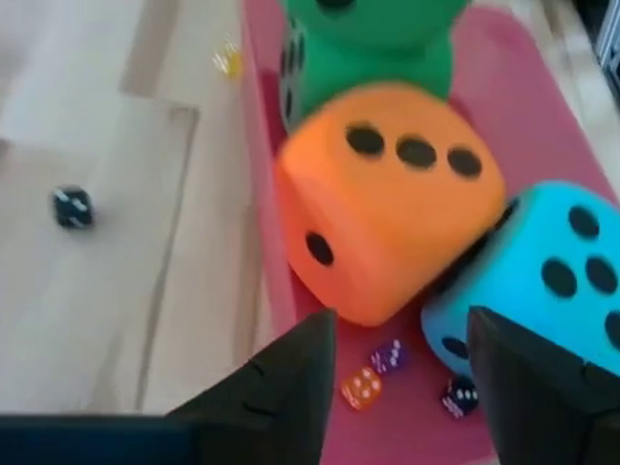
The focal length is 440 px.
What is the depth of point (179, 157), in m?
0.232
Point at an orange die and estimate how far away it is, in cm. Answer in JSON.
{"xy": [388, 202], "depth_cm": 16.4}
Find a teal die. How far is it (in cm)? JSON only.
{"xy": [564, 285], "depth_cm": 16.9}
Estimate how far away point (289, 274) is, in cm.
19.9
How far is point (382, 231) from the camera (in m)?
0.165
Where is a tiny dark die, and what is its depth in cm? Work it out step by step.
Location: (72, 206)
Edges: (70, 186), (75, 230)
Size in pixels = √((75 - 70)² + (230 - 186)²) = 44 px
Actual size ≈ 1.9 cm
Distance = focal length · actual size / size in pixels = 440 · 1.9 / 44 = 19.0 cm
